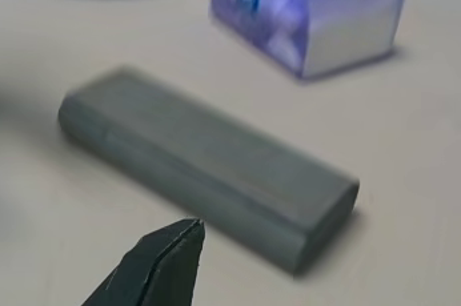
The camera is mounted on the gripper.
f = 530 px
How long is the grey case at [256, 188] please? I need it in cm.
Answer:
15.5 centimeters
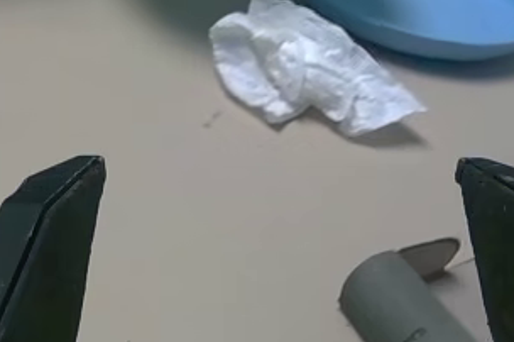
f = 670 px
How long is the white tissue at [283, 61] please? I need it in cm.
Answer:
10.0 centimeters
